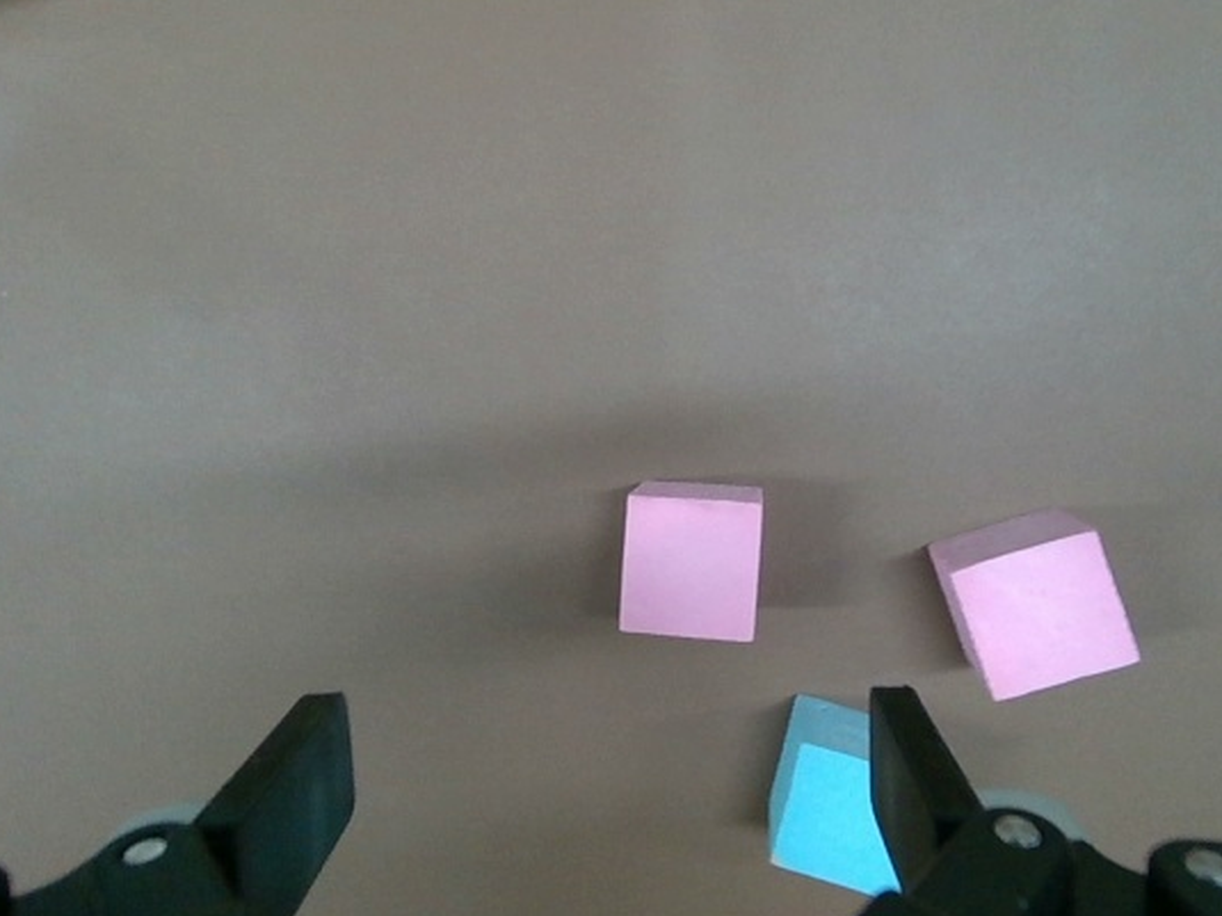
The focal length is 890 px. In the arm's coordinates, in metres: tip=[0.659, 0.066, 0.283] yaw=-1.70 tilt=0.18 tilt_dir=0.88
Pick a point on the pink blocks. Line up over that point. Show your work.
Pink blocks: at (693, 560)
Spot straight below the gripper: (720, 506)
Offset right in the image ≈ -0.012 m
Offset up in the image ≈ -0.024 m
Image right, in the arm's axes = (cos(yaw), sin(yaw)) = (cos(-1.70), sin(-1.70)) = (-0.129, -0.992)
Image up, in the arm's axes = (-sin(yaw), cos(yaw)) = (0.992, -0.129)
Move = offset right × image right + offset up × image up = -0.012 × (-0.129, -0.992) + (-0.024) × (0.992, -0.129) = (-0.022, 0.015) m
Target = tip + move = (0.659, 0.066) + (-0.022, 0.015) = (0.637, 0.081) m
Distance to move = √((-0.022)² + 0.015²) = 0.027 m
Lined up already (within 0.02 m)? 0.027 ≥ 0.02, so no
